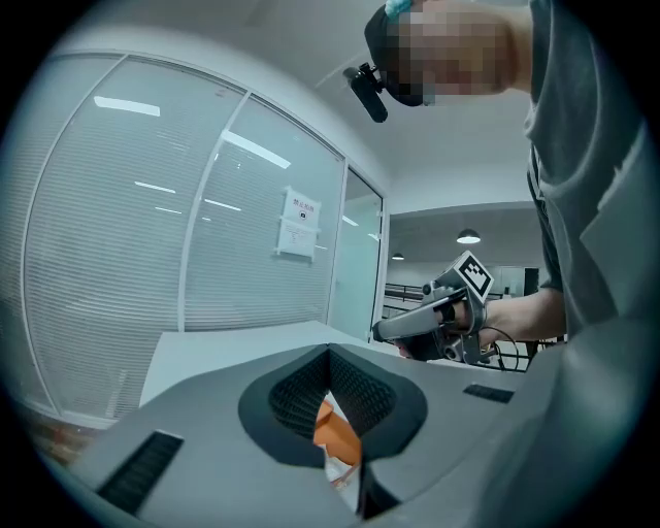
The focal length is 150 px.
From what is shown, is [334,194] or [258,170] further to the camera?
[334,194]

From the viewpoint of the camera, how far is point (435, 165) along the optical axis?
1.780 meters

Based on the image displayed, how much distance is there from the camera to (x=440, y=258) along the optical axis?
5.151 m

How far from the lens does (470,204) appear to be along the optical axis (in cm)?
144.8

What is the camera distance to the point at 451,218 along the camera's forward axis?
11.465 ft

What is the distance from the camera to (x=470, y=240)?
2624 millimetres

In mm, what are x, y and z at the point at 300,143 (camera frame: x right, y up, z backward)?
(-246, 981, -1089)

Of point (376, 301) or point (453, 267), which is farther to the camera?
point (376, 301)

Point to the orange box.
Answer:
(336, 433)

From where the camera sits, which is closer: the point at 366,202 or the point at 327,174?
the point at 327,174

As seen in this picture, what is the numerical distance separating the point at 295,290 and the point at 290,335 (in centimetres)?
35.5

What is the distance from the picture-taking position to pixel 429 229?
4369mm

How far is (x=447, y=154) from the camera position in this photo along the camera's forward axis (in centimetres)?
166.7

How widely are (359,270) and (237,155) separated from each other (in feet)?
5.171

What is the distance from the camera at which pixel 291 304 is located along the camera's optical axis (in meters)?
1.104

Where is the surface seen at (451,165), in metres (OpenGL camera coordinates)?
(1.676, 1.355, -1.634)

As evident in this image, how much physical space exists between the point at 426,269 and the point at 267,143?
20.657ft

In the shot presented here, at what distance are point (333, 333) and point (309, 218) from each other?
2.825 ft
